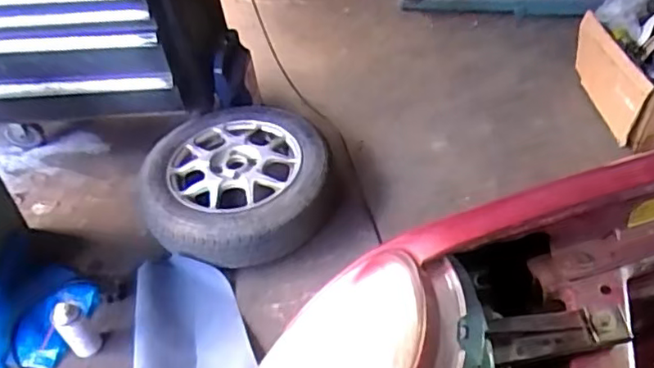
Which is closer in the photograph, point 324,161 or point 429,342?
point 429,342

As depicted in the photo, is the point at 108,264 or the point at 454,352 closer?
the point at 454,352

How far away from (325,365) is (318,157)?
131.6cm

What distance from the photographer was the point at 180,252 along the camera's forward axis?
168.2 centimetres

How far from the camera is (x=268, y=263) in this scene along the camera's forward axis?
1.681 m

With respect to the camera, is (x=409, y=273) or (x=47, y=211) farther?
(x=47, y=211)

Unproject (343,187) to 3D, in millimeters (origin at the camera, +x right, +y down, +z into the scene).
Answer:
(54, 9, 1766)

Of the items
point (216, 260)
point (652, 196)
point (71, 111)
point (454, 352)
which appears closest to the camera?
point (454, 352)

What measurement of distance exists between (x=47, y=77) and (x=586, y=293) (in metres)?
1.605

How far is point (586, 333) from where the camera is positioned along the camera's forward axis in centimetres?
44.5

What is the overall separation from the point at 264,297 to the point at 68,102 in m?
0.788

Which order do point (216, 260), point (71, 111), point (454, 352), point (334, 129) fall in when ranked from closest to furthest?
point (454, 352)
point (216, 260)
point (71, 111)
point (334, 129)

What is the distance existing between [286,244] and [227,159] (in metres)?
0.321

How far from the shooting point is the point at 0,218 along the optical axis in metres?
1.666

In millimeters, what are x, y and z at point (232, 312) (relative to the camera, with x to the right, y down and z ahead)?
(-231, 328, 1611)

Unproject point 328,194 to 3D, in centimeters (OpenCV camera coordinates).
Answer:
(1.1, 3.0, 175.4)

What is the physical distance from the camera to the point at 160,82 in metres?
1.780

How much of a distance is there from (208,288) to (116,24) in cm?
71.2

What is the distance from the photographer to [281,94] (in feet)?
7.632

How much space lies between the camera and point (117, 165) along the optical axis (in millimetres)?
1960

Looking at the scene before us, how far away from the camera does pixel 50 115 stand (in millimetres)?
1869

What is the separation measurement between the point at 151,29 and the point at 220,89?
1.116 ft

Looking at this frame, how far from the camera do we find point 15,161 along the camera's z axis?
2.067 meters
